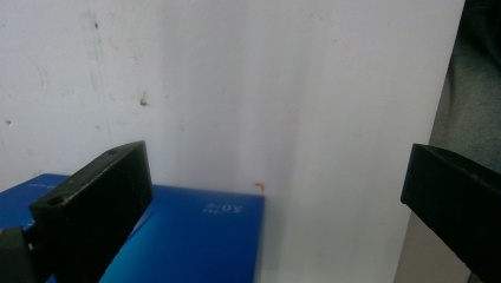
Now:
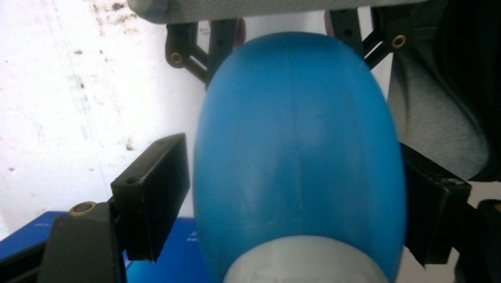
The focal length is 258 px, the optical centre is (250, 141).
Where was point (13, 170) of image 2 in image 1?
[10, 123]
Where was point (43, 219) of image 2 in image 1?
[38, 181]
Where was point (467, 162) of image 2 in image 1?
out of view
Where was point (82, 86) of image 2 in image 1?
[96, 26]
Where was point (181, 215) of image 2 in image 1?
[194, 186]
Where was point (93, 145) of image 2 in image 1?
[103, 98]
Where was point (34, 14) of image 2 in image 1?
out of view
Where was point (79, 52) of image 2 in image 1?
out of view
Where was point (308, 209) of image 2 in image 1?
out of view
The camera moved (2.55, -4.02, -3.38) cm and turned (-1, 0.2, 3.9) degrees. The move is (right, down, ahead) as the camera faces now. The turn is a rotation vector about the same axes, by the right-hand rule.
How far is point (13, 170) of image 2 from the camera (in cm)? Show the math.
Same point in image 1: (10, 123)
Lens distortion: small
Without the rotation = (10, 123) rotated by (1, -0.2, -3.9) degrees = (7, 135)
Disparity in y = 135 - 170 = -35 px
Pixels from centre = 135 - 141 = -6 px
Depth = (focal length · move down - pixels from centre · move ahead) / disparity = (258 · (-4.02) - (-6) · (-3.38)) / (-35) = (-1037.16 - 20.28) / (-35) = -1057.44 / (-35) = 30.2 cm
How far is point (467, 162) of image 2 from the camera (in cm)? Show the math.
Same point in image 1: out of view, so can't triangulate
Estimated depth ≈ 32.5 cm
